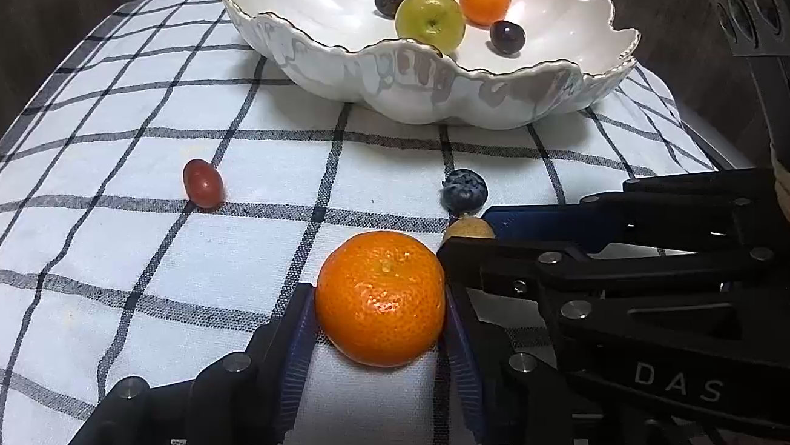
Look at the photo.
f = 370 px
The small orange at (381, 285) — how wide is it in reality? 40mm
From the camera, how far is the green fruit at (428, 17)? 216mm
